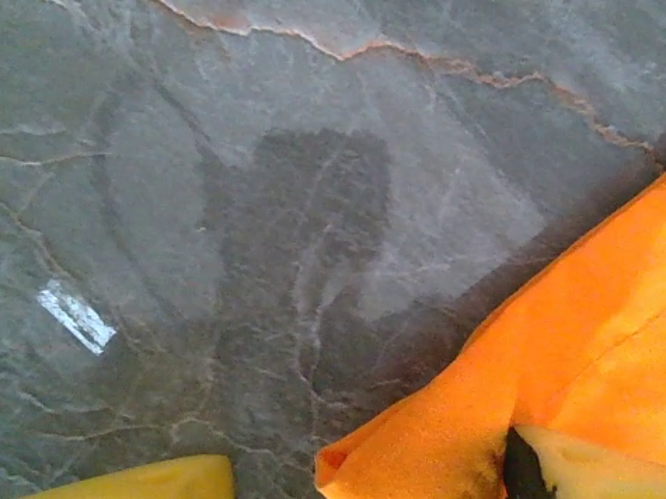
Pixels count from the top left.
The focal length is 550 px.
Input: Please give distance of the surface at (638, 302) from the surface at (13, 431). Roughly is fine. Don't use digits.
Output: Four inches.
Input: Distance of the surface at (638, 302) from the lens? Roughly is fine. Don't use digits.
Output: Four inches.
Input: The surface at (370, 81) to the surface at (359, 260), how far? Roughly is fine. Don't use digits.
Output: One inch.
